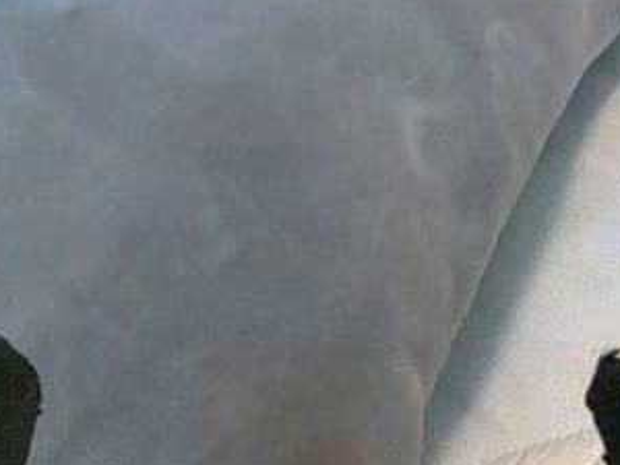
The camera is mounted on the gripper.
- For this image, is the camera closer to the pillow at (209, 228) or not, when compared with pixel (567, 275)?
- Yes
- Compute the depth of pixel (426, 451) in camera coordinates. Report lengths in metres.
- 0.246 m
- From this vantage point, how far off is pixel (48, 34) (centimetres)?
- 18.6 cm
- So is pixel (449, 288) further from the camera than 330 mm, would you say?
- No
